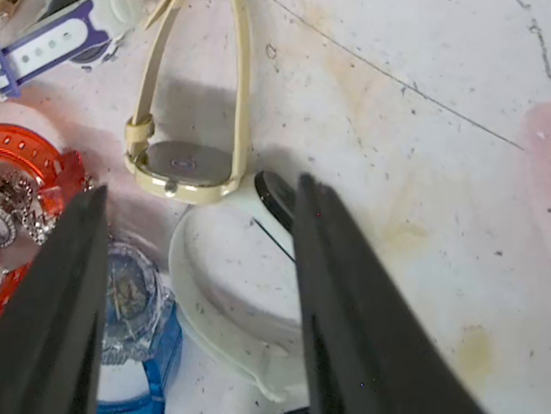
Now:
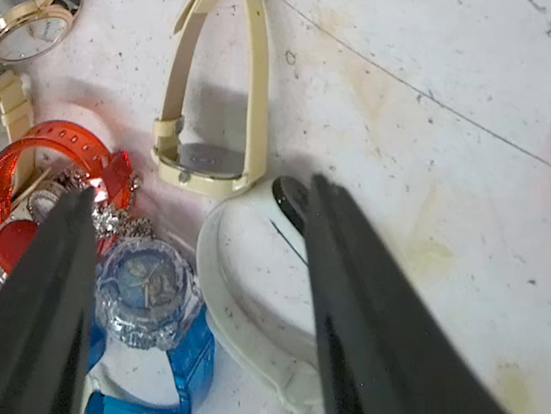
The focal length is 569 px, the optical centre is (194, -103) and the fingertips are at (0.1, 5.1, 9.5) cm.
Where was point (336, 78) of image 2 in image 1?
[319, 71]
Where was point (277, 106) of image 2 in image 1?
[255, 101]
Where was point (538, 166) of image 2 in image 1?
[512, 150]
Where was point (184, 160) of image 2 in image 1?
[157, 164]
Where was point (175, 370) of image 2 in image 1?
[150, 377]
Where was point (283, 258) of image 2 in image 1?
[255, 249]
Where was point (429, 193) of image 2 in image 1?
[407, 180]
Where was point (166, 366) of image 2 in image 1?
[141, 374]
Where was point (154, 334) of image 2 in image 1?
[130, 347]
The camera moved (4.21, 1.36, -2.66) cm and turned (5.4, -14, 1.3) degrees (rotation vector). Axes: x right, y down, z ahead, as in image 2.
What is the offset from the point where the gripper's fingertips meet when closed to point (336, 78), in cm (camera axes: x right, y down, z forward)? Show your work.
In image 1: (319, 71)
Lens distortion: small
Without the rotation = (319, 71) rotated by (-5.4, 14, -1.3) degrees = (490, 146)
Parallax in x = 490 - 336 = 154 px
Pixels from centre = 490 - 194 = 296 px
Depth = (focal length * move right - pixels from centre * move ahead) / parallax = (569 * 4.21 - 296 * (-2.66)) / 154 = (2395.49 - (-787.36)) / 154 = 3182.85 / 154 = 20.7 cm
Right of the camera ~ 5.2 cm
Down from the camera ~ 6.1 cm
Offset = (right, down, depth) - fingertips = (5.2, 6.1, 20.7) - (0.1, 5.1, 9.5) = (5.1, 1.0, 11.2) cm
If I closed now, would that point be between the fingertips? no
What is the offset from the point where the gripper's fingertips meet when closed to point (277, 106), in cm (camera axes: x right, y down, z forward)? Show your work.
In image 1: (255, 101)
Lens distortion: small
Without the rotation = (255, 101) rotated by (-5.4, 14, -1.3) degrees = (414, 176)
Parallax in x = 414 - 277 = 137 px
Pixels from centre = 414 - 194 = 220 px
Depth = (focal length * move right - pixels from centre * move ahead) / parallax = (569 * 4.21 - 220 * (-2.66)) / 137 = (2395.49 - (-585.2)) / 137 = 2980.69 / 137 = 21.8 cm
Right of the camera ~ 3.2 cm
Down from the camera ~ 7.5 cm
Offset = (right, down, depth) - fingertips = (3.2, 7.5, 21.8) - (0.1, 5.1, 9.5) = (3.1, 2.4, 12.3) cm
If I closed now, would that point be between the fingertips? no
